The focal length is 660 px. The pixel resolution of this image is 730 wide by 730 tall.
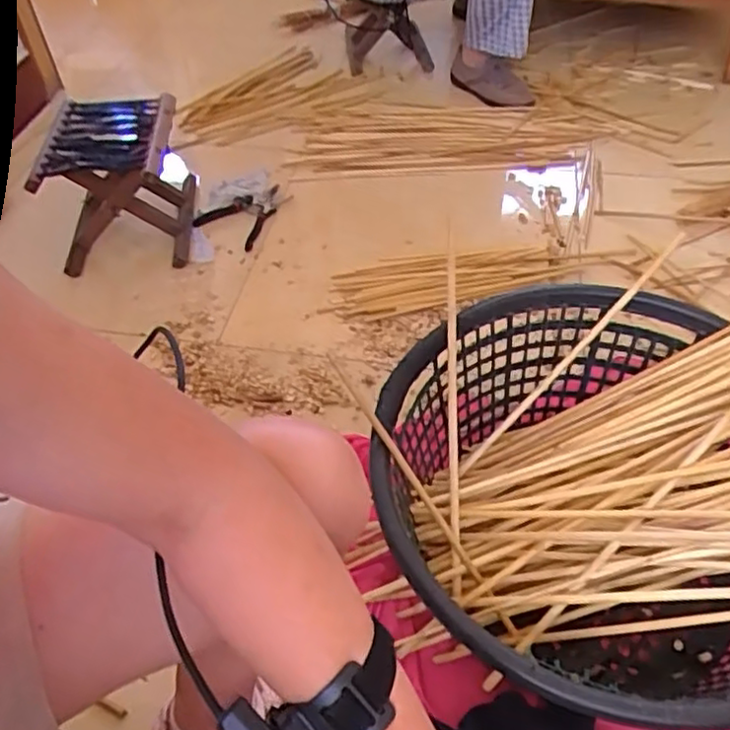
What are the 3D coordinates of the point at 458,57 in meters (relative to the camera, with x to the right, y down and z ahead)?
(0.244, -0.806, 1.740)

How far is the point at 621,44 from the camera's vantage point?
1962mm

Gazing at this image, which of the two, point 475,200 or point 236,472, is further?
point 475,200

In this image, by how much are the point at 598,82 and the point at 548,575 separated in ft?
4.715

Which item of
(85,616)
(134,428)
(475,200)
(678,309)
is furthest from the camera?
(475,200)

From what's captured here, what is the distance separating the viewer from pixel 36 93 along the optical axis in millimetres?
1696

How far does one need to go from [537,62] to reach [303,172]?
72.7cm

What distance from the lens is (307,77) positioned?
1810 mm

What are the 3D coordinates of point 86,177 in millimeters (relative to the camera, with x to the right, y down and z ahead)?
(-500, -337, 1197)

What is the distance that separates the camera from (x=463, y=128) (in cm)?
146.7

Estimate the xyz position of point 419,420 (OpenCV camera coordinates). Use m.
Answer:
(0.064, 0.066, 0.783)

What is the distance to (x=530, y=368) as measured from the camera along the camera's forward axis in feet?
2.909

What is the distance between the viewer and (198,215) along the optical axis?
4.398 ft

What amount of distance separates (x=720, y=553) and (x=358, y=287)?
2.365 ft

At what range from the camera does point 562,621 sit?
0.709m

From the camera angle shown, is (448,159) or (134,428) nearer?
(134,428)

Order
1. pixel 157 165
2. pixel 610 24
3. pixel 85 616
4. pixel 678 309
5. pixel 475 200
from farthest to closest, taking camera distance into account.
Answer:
pixel 610 24 → pixel 475 200 → pixel 157 165 → pixel 678 309 → pixel 85 616

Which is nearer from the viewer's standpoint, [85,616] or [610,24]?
[85,616]

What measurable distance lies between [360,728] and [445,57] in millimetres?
1831

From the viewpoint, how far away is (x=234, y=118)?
1.576 m

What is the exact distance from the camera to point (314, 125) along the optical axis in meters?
1.544

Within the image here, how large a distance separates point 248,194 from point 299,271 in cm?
25.8

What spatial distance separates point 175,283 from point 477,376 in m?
0.677
